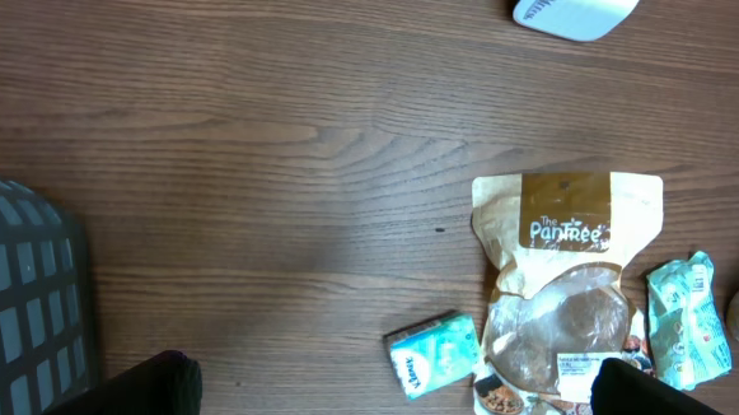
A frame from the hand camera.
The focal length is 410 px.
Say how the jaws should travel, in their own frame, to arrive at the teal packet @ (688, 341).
Right by 28.2 cm, down by 19.5 cm and forward by 23.4 cm
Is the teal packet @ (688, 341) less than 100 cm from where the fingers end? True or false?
True
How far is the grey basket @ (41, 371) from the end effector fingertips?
24.6 cm
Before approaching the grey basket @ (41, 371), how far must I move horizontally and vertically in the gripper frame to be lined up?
Left by 20.0 cm and down by 10.2 cm
